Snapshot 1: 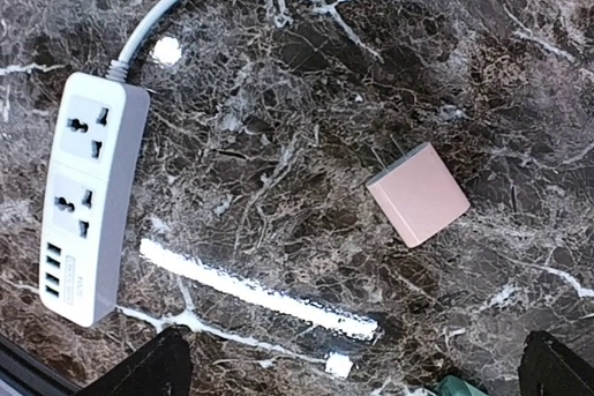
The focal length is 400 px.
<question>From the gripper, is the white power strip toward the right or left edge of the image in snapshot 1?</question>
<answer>left</answer>
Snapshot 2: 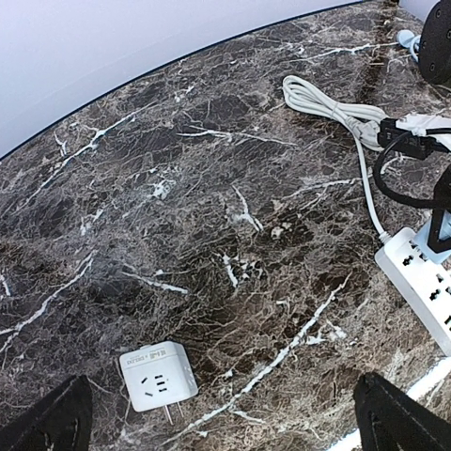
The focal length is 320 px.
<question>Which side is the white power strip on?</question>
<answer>right</answer>
